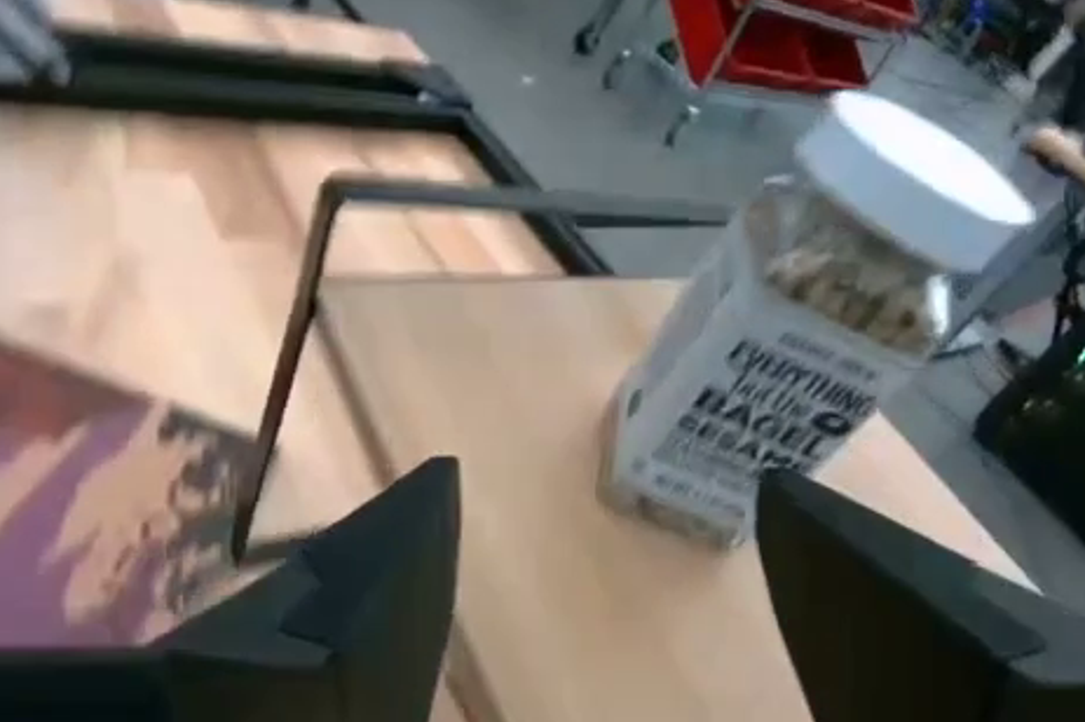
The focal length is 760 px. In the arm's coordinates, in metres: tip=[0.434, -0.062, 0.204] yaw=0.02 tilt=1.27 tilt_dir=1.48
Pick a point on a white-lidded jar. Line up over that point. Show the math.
White-lidded jar: pixel (797, 341)
Spot straight below the gripper: (486, 699)
Offset right in the picture ≈ 0.045 m
Offset up in the picture ≈ 0.053 m
Picture right, in the arm's axes = (cos(yaw), sin(yaw)) = (cos(0.02), sin(0.02)) = (1.000, 0.020)
Picture up, in the arm's axes = (-sin(yaw), cos(yaw)) = (-0.020, 1.000)
Move = offset right · picture right + offset up · picture up = 0.045 · (1.000, 0.020) + 0.053 · (-0.020, 1.000) = (0.044, 0.054) m
Target = tip + move = (0.434, -0.062) + (0.044, 0.054) = (0.478, -0.008) m
Distance to move = √(0.044² + 0.054²) = 0.070 m
Lined up before moving (within 0.02 m)? 0.070 ≥ 0.02, so no
